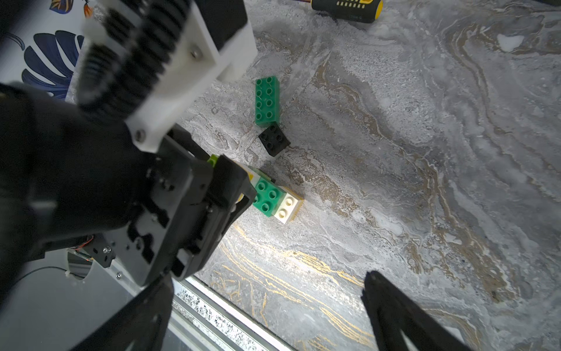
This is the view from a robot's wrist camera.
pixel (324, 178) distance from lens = 10.3 inches
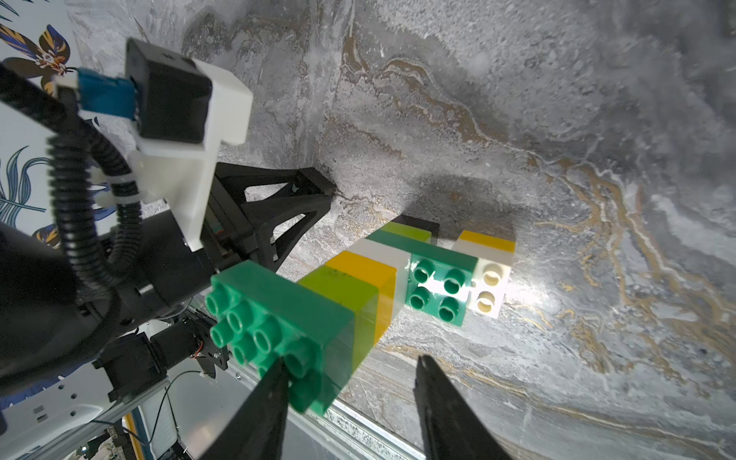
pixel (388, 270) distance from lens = 4.8 inches
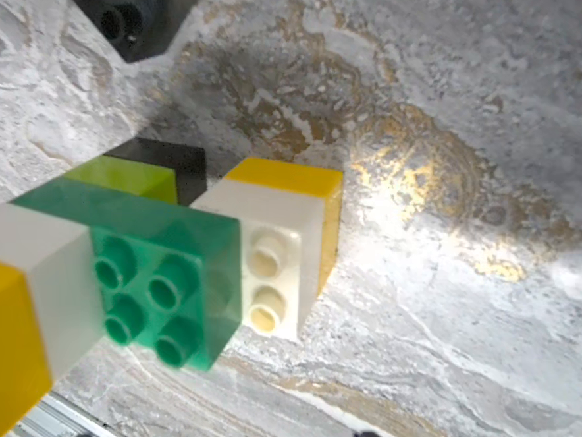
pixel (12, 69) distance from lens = 6.5 inches
